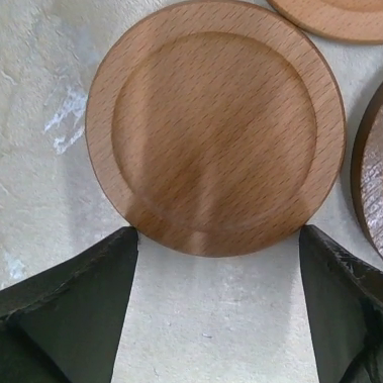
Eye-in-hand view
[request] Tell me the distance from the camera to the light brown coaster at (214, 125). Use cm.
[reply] 13.2 centimetres.
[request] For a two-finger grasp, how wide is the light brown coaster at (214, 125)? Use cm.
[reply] 8.6 centimetres.
